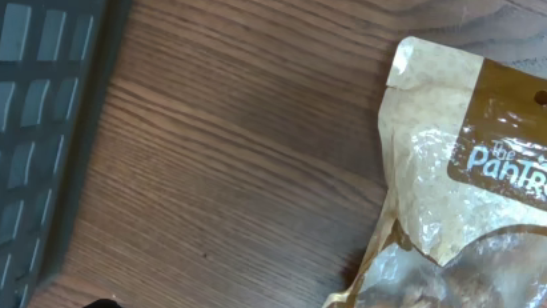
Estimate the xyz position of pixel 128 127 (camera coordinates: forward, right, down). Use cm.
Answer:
(31.8, -9.8, -1.8)

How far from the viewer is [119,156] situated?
1.063ft

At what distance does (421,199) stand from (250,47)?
0.141m

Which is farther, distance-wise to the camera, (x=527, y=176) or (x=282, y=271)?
(x=282, y=271)

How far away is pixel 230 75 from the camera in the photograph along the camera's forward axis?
0.287 metres

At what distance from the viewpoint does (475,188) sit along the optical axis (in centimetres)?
21.1

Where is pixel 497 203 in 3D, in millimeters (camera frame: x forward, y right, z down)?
(208, 115, 25)

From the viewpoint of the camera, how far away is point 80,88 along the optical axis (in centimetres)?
27.5

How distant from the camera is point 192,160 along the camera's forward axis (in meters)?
0.305

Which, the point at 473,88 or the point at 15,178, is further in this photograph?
the point at 15,178

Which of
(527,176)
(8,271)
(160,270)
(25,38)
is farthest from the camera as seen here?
(160,270)

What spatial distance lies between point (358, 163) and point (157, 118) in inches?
5.53

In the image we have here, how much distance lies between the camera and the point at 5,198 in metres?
0.251

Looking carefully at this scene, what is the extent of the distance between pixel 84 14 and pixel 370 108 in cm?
16.7

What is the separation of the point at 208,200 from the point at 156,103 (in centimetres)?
7.4

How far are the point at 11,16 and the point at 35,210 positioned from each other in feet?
0.405

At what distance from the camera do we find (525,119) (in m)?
0.197

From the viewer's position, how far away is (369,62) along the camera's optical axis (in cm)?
25.6

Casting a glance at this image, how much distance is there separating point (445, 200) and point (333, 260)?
9.3cm

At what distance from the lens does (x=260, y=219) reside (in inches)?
11.60

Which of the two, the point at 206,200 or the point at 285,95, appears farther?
the point at 206,200

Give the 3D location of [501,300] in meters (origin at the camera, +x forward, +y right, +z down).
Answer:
(0.206, 0.118, 0.076)

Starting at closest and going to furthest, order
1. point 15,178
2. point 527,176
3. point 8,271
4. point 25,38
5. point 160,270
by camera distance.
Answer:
point 527,176
point 25,38
point 15,178
point 8,271
point 160,270
